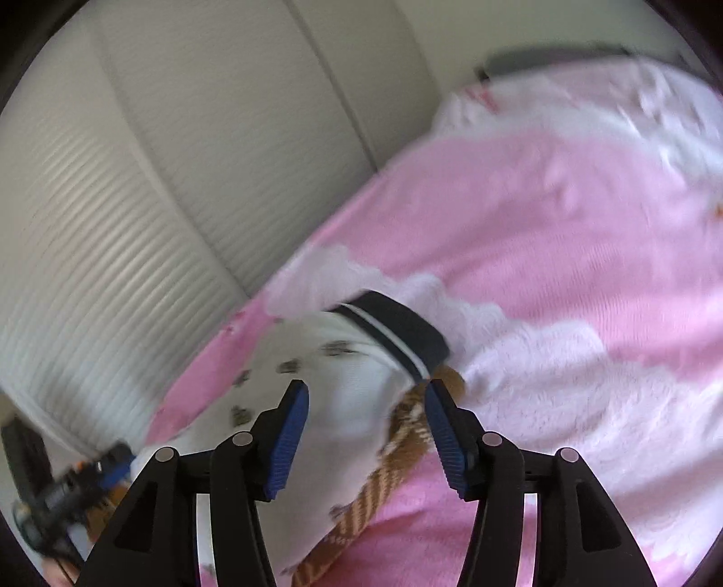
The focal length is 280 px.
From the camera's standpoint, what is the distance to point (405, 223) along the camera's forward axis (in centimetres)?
33.6

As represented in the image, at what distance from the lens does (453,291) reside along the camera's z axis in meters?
0.238

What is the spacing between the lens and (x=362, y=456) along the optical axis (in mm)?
141

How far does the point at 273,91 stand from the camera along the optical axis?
0.774 m

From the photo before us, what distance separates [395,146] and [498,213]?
1295 mm

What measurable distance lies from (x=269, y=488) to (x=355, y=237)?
0.355m

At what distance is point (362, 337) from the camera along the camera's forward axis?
17.5 cm

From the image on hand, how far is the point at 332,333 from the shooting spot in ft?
0.617

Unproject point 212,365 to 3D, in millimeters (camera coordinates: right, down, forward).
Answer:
(-227, 82, 362)

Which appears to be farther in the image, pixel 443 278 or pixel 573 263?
pixel 443 278

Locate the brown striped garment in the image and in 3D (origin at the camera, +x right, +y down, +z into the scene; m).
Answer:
(392, 465), at (0.016, 0.093, 0.149)

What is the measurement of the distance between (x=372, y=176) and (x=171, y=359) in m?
1.169

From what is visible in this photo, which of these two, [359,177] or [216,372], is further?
[359,177]

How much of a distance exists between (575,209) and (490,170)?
0.135m

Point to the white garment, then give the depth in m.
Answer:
(344, 397), 0.157 m

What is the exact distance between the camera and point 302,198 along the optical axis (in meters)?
1.014

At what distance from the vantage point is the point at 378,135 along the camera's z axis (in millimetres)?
1201

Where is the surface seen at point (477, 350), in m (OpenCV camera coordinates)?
(0.085, 0.030, 0.199)

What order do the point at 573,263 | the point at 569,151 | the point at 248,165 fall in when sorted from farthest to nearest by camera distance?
the point at 248,165
the point at 569,151
the point at 573,263
